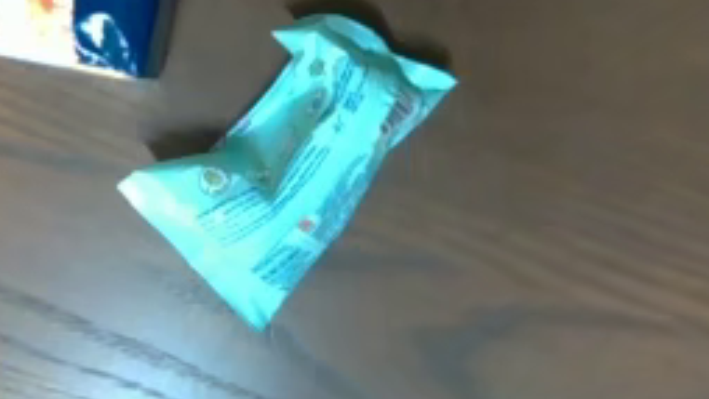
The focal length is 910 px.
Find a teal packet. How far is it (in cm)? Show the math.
Location: (255, 202)
Edges: (188, 260), (371, 31)
Span in the image = sqrt((371 - 188)^2 + (260 - 31)^2) = 293 px
Physical span: about 11.6 cm
Distance = focal length * physical span / span in the image = 910 * 11.6 / 293 = 36.0 cm
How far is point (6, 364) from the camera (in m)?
0.391
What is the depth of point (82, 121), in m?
0.392
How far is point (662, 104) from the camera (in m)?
0.381
